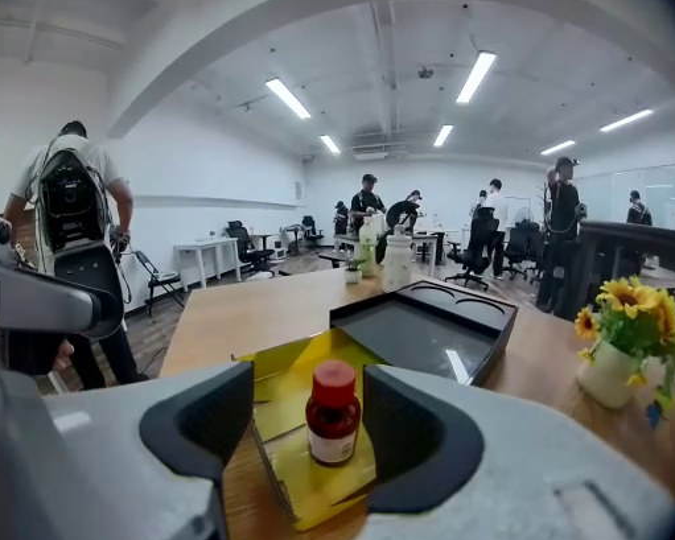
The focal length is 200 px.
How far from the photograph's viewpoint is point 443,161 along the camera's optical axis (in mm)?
4946

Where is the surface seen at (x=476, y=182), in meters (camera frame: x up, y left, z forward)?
(2.332, -3.836, 4.772)

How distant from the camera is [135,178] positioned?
1638 mm

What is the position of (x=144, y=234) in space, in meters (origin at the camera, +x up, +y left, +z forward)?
(0.484, 2.541, 1.923)

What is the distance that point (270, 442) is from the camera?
15.6 centimetres

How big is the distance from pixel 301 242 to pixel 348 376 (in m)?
5.791

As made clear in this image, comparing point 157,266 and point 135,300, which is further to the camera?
point 157,266

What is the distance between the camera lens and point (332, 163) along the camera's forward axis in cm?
568.3

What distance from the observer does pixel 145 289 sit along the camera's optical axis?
6.414ft

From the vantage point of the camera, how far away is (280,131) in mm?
4087

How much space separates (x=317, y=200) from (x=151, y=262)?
4851 millimetres

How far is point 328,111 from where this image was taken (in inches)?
146.16

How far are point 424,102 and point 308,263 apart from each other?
14.437 ft

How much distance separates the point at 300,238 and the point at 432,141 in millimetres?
4643

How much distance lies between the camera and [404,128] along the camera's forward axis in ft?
15.632

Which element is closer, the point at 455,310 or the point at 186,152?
the point at 455,310

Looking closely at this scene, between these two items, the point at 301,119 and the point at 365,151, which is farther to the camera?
the point at 365,151

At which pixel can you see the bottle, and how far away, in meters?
[334,417], 0.124 meters
